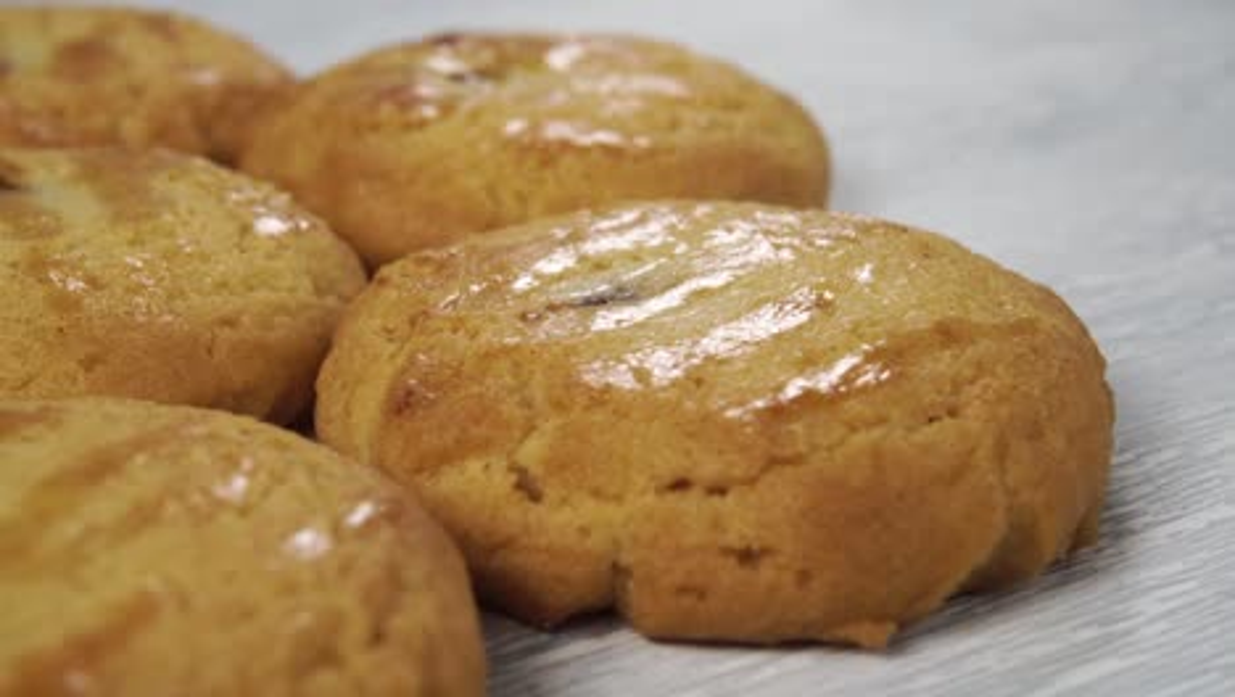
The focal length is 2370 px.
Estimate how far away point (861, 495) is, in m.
0.23
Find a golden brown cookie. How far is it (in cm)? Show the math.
Location: (729, 418)
Endpoints: (325, 386), (1109, 450)
Size in the image = √((1109 − 325)² + (450 − 386)²) = 787 px
True size ≈ 7.8 cm
Distance = focal length × true size / size in the image = 2370 × 7.8 / 787 = 23.5 cm
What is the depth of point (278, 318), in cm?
27.0
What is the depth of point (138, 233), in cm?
27.1
